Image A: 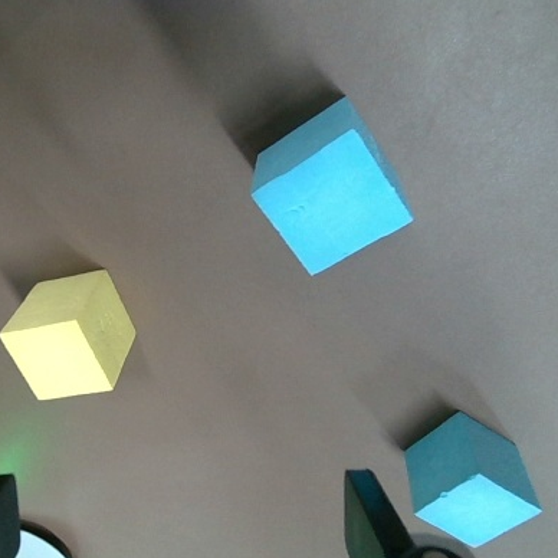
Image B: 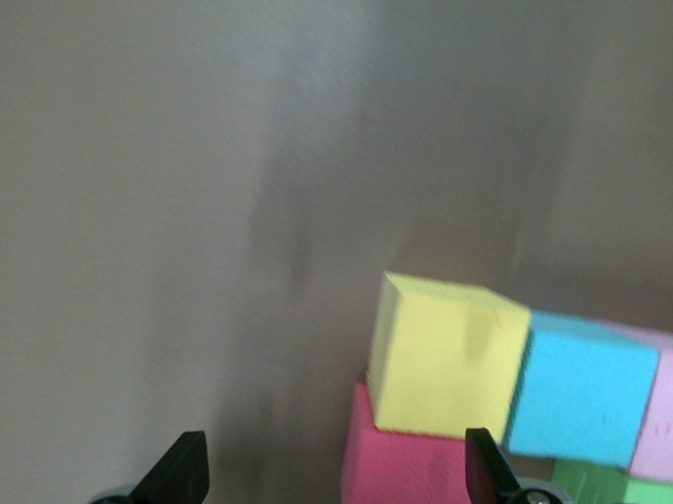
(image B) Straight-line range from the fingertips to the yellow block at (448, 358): 2.3 inches.
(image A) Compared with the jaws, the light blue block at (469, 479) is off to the right.
